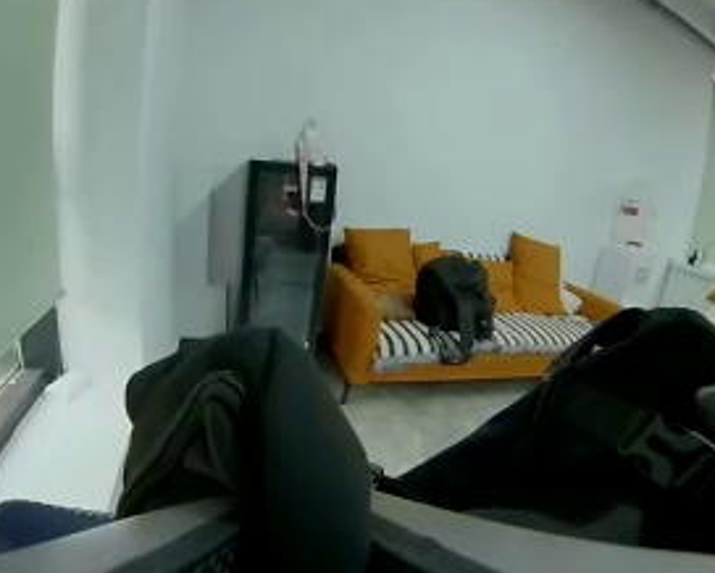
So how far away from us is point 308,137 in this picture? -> roughly 64in
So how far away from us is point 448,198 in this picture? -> roughly 86in
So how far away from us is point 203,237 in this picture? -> roughly 72in
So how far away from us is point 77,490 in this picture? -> roughly 24in
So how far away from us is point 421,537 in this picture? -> roughly 3in
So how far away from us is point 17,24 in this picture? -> roughly 19in
